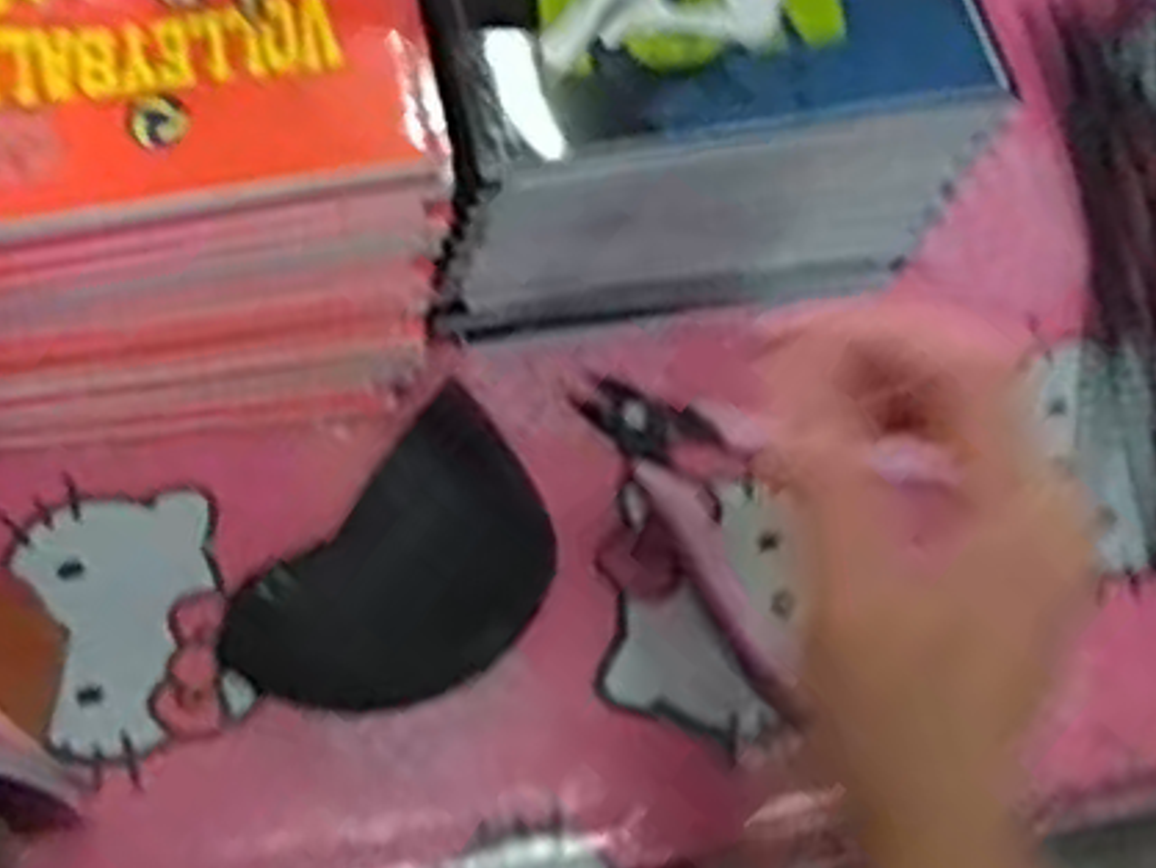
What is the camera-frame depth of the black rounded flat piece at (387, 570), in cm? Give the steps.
Edge pixels: (262, 698), (514, 451)
Physical size across the line of sight ≈ 10.5 cm
Size in the image = sqrt((514 - 262)^2 + (698 - 451)^2) = 353 px
Focal length ≈ 1540 px
Depth = focal length * physical size / size in the image = 1540 * 10.5 / 353 = 45.8 cm
